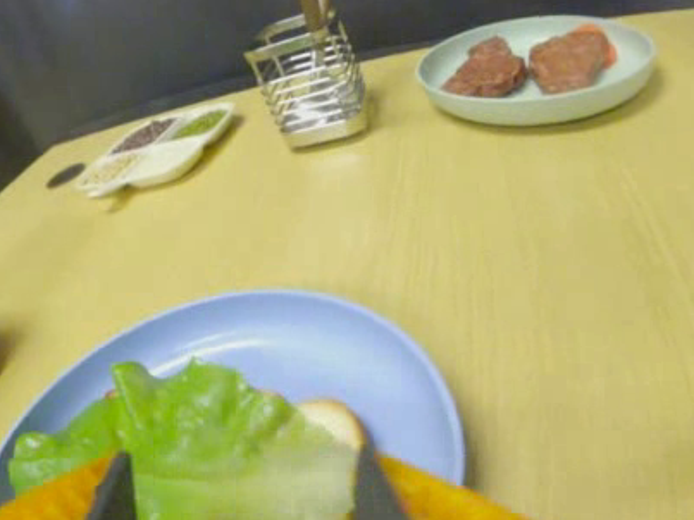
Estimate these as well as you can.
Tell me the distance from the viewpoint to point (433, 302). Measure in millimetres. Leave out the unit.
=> 290
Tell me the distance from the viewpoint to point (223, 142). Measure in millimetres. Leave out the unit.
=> 568
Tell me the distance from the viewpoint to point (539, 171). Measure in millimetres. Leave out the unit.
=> 363
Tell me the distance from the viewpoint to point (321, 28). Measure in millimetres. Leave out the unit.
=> 439
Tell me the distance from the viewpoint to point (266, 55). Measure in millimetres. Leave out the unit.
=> 444
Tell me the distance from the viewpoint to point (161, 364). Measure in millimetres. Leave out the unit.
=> 280
